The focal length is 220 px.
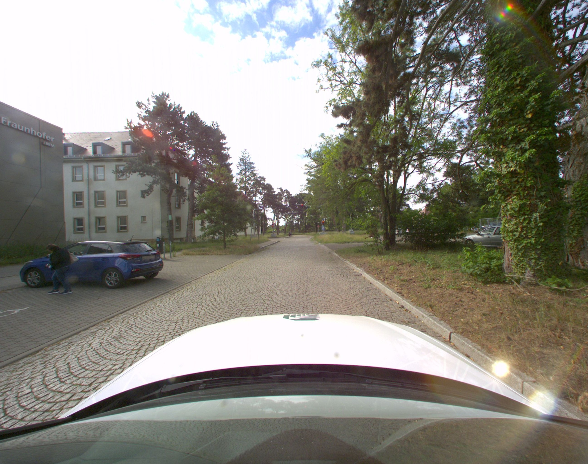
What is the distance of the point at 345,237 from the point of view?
28.4 meters

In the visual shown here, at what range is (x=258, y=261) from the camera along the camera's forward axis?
11.8 metres

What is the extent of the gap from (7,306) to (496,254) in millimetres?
11208

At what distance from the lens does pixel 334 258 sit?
40.9 feet

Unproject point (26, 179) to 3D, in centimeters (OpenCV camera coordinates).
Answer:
(-1877, -352, 1520)

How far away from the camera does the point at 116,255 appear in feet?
22.7

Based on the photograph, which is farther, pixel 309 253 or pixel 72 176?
pixel 72 176

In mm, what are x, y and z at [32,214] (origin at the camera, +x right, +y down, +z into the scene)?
(-18642, -1140, 15455)

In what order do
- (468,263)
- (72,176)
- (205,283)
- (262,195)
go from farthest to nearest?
(262,195) → (72,176) → (205,283) → (468,263)

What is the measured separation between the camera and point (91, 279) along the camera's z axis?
689cm

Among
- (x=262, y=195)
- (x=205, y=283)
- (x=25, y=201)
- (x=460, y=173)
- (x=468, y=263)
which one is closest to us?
(x=468, y=263)

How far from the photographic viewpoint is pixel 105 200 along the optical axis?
2955 centimetres

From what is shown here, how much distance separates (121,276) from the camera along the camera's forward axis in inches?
270

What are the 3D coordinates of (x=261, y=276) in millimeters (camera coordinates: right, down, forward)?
(-1269, 1566, 7658)

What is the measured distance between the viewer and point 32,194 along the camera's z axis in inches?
614

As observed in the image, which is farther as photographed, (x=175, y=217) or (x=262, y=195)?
(x=262, y=195)

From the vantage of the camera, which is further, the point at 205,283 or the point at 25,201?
the point at 25,201

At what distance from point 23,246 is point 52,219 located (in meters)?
5.34

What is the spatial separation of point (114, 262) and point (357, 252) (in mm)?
10688

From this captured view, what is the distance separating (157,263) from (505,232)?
992 centimetres

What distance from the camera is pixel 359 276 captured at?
24.5 feet

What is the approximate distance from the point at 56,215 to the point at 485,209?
2579 cm

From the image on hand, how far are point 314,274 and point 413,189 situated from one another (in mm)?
12027
